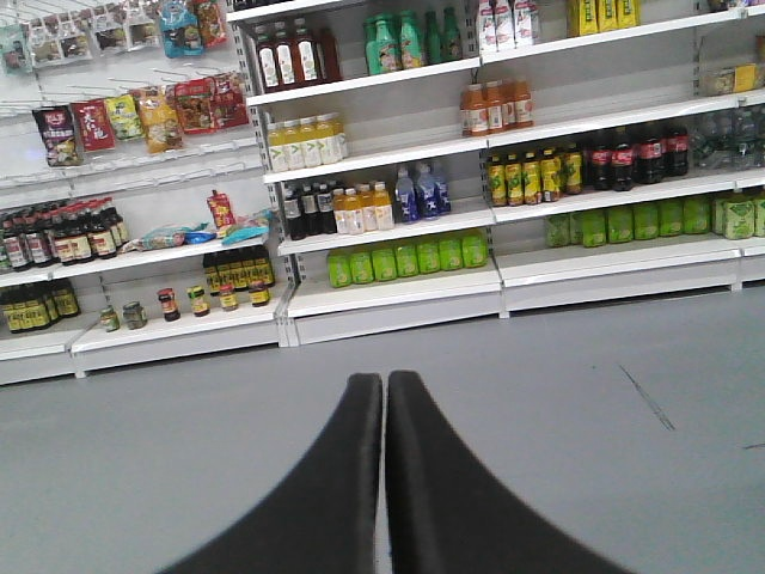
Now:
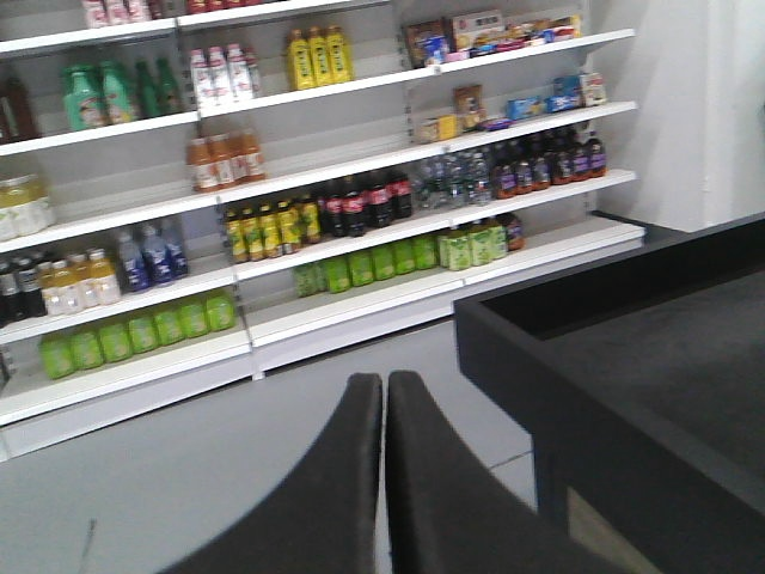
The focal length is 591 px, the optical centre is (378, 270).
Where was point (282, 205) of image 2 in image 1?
[547, 152]
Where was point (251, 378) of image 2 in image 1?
[497, 315]
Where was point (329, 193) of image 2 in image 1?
[596, 143]
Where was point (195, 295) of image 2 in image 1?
[454, 232]
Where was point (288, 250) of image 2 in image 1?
[547, 198]
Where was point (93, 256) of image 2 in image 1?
[377, 187]
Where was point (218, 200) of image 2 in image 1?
[487, 144]
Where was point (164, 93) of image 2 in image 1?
[447, 41]
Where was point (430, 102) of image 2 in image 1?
[726, 50]
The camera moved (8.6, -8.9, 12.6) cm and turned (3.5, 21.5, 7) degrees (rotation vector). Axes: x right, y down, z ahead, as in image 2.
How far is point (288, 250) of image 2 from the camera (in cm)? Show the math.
Same point in image 1: (547, 198)
Lens distortion: small
Without the rotation = (547, 198) rotated by (-3.5, -21.5, -7) degrees = (313, 231)
Shift in x = 313 - 288 = 25 px
Pixels from centre = 313 - 378 = -65 px
Depth = (focal length * move right - pixels from centre * move ahead) / shift = (591 * 8.6 - (-65) * 12.6) / 25 = (5082.6 - (-819)) / 25 = 5901.6 / 25 = 236.1 cm
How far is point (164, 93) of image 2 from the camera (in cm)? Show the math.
Same point in image 1: (447, 41)
Lens distortion: small
Without the rotation = (447, 41) rotated by (-3.5, -21.5, -7) degrees = (196, 82)
Shift in x = 196 - 164 = 32 px
Pixels from centre = 196 - 378 = -182 px
Depth = (focal length * move right - pixels from centre * move ahead) / shift = (591 * 8.6 - (-182) * 12.6) / 32 = (5082.6 - (-2293.2)) / 32 = 7375.8 / 32 = 230.5 cm
